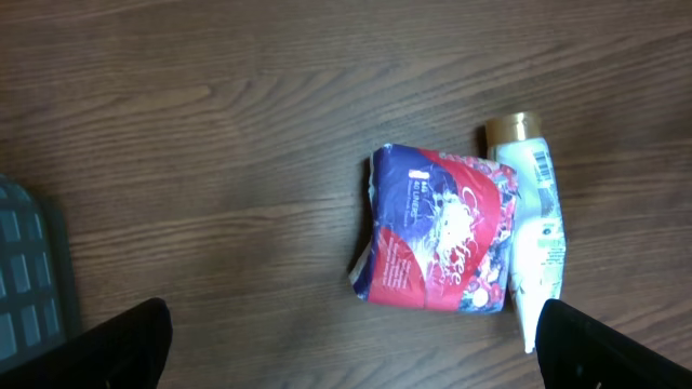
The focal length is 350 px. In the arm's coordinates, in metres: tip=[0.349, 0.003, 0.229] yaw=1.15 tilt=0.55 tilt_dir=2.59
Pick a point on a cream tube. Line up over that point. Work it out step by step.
Cream tube: at (517, 146)
Where the gripper would land: (326, 252)
Gap right in the image: about 0.166 m
Gap up in the image: about 0.099 m
Image right, in the arm's axes = (cos(yaw), sin(yaw)) = (cos(1.15), sin(1.15)) = (0.408, 0.913)
Image up, in the arm's axes = (-sin(yaw), cos(yaw)) = (-0.913, 0.408)
Move = gap right * image right + gap up * image up = 0.166 * (0.408, 0.913) + 0.099 * (-0.913, 0.408) = (-0.023, 0.192) m
Target = tip + move = (0.349, 0.003) + (-0.023, 0.192) = (0.326, 0.195) m
Length of the move = sqrt((-0.023)^2 + 0.192^2) = 0.193 m
Lined up already (within 0.02 m)? 0.193 >= 0.02, so no
